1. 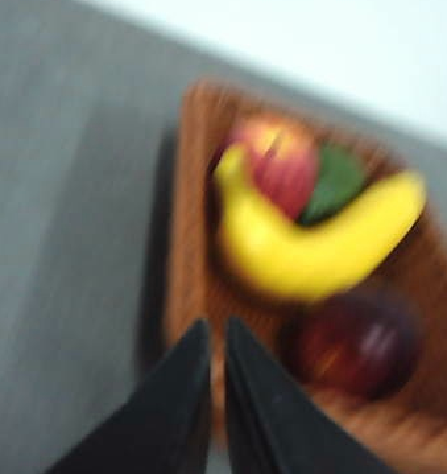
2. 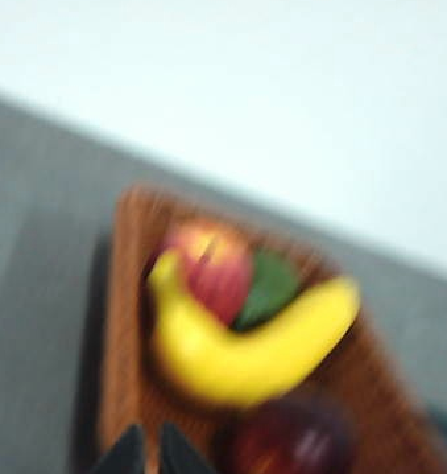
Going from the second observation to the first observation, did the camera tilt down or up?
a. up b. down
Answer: b
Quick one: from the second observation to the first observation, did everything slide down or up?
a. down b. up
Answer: b
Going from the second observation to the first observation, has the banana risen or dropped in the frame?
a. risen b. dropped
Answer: a
